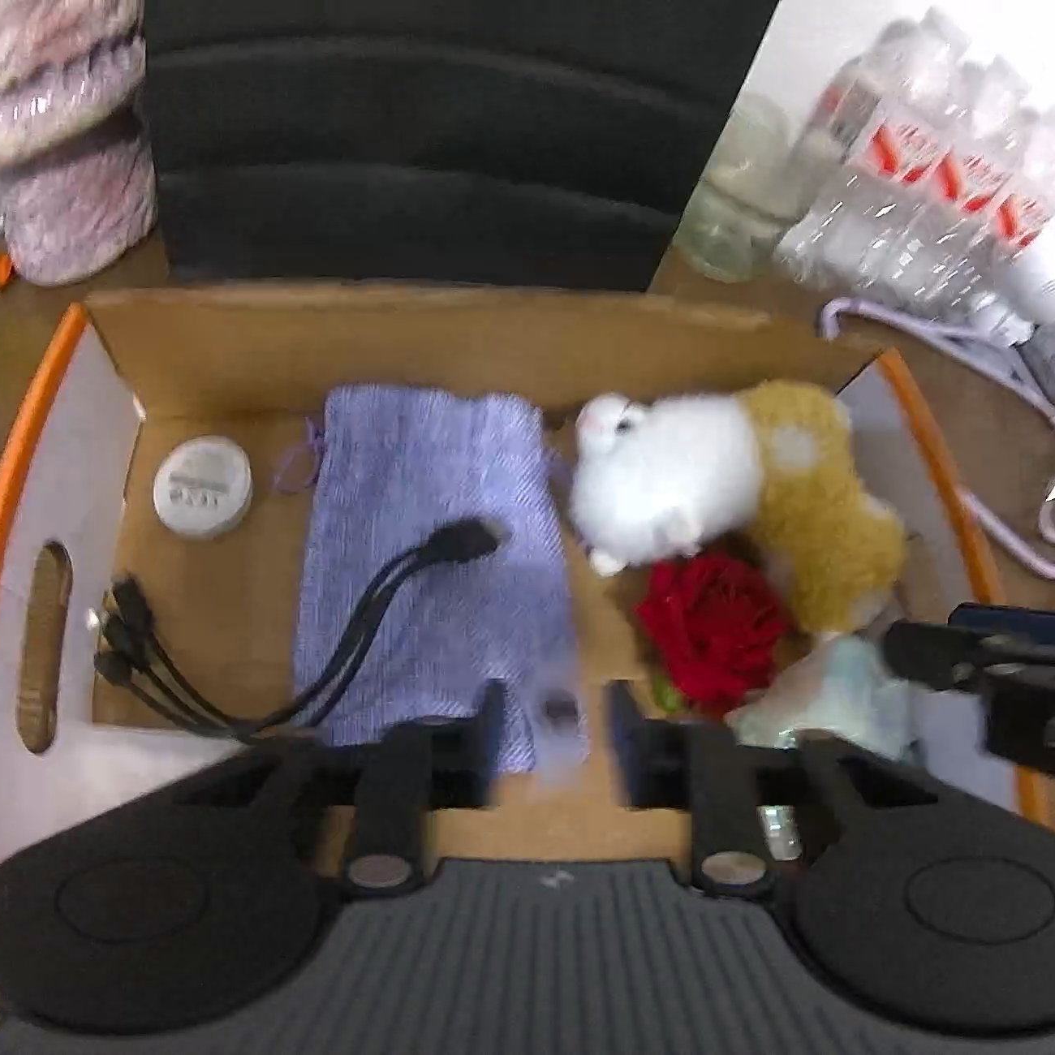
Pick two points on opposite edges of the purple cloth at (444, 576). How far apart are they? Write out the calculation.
Real size ≈ 9.4 cm
Edges: (304, 561), (568, 590)
Size in the image = √((568 − 304)² + (590 − 561)²) = 266 px
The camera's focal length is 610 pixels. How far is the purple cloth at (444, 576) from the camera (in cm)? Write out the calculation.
Distance = focal length × real size / size in the image = 610 × 9.4 / 266 = 21.6 cm
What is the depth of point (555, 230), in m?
0.260
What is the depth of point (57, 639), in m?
0.139
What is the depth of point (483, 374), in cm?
22.2
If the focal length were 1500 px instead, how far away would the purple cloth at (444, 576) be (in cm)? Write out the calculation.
Distance = focal length × real size / size in the image = 1500 × 9.4 / 266 = 53.0 cm
